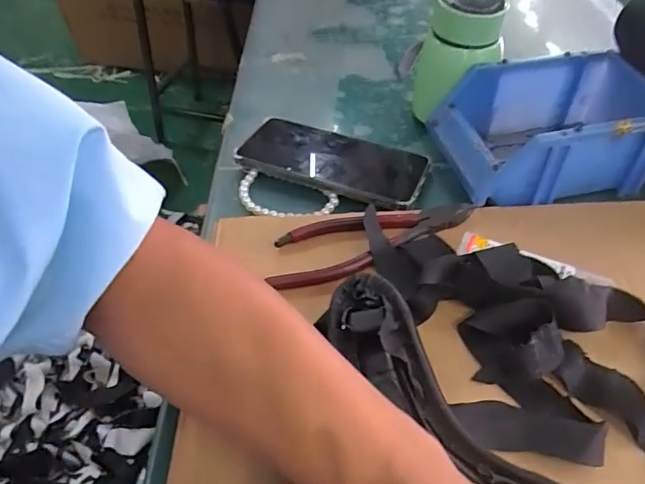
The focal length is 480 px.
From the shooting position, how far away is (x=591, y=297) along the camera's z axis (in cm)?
29.1

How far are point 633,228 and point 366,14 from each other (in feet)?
1.707

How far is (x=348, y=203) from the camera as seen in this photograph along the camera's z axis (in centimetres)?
39.9

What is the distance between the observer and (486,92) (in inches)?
17.21

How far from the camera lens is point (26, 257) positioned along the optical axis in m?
0.185

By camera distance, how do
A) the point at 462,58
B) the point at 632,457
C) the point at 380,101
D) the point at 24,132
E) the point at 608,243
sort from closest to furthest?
the point at 24,132, the point at 632,457, the point at 608,243, the point at 462,58, the point at 380,101

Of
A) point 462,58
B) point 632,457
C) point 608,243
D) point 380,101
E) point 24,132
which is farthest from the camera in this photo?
point 380,101

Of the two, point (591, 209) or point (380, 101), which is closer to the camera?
point (591, 209)

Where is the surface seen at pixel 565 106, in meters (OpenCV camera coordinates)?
(0.245, -0.136, 0.465)

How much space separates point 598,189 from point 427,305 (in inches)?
8.21

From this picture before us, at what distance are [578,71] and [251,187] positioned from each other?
1.066 ft

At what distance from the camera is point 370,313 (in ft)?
0.901

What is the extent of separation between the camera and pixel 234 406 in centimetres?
21.2

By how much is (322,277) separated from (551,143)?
0.195m

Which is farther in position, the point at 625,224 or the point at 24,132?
the point at 625,224

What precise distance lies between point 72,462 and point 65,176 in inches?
39.21

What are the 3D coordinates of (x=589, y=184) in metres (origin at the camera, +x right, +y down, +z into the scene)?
(0.224, -0.048, 0.387)

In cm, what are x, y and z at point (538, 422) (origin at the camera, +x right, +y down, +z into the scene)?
(12.1, 10.0, 25.9)

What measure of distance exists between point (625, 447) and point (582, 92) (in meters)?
0.344

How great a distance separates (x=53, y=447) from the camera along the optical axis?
0.987m

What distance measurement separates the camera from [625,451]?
24.7 centimetres

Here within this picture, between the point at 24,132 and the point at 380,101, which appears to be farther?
the point at 380,101

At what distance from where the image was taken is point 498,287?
30.0cm
